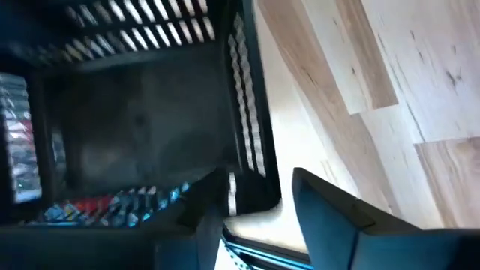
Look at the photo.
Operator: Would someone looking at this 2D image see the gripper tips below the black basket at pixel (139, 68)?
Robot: yes
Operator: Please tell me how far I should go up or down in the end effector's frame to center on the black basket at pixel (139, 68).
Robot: 3.8 cm up
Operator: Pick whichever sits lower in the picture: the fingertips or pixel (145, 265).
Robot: pixel (145, 265)
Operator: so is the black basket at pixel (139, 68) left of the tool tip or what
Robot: yes
